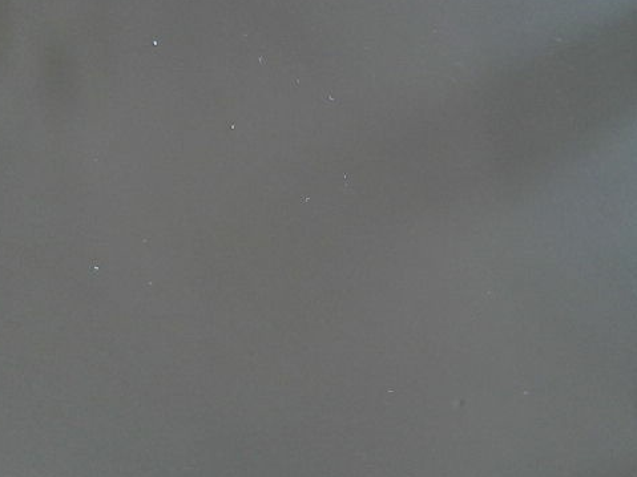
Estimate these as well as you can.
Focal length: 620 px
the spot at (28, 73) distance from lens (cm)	35.4
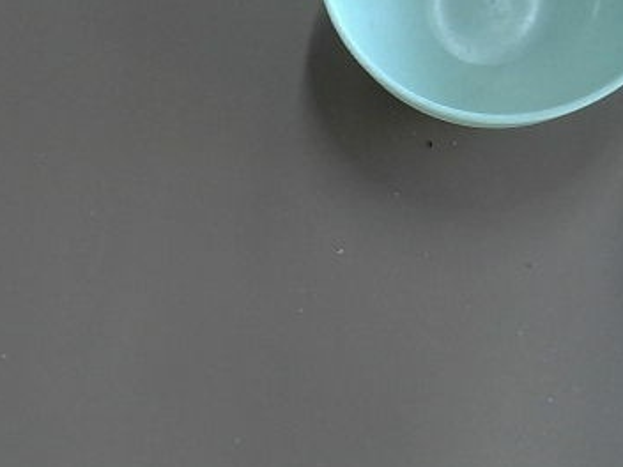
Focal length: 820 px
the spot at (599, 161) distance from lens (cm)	33.5
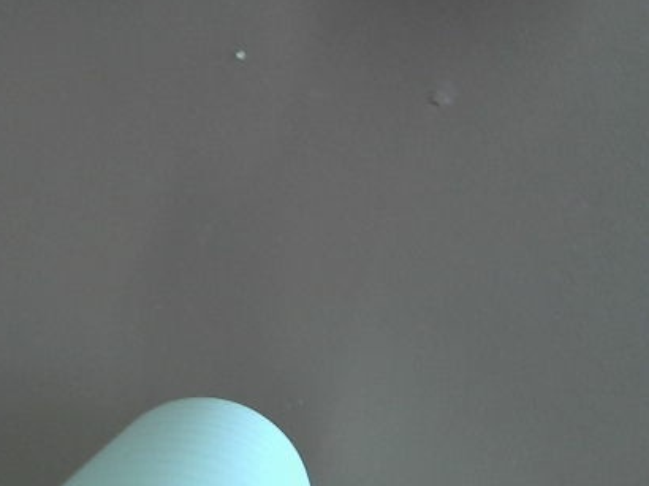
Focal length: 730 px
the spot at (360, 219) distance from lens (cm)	20.8
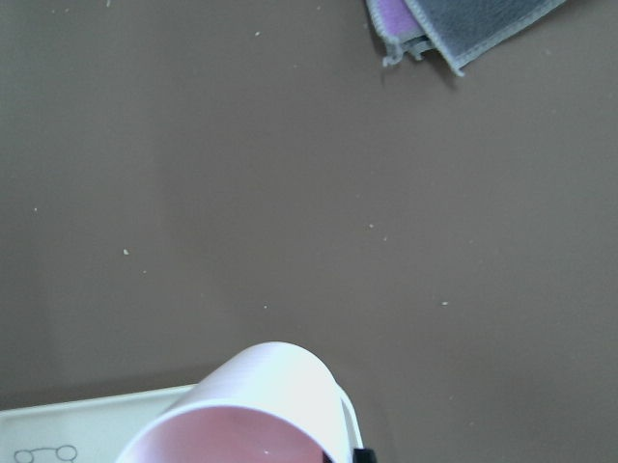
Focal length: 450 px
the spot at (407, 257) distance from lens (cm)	26.6
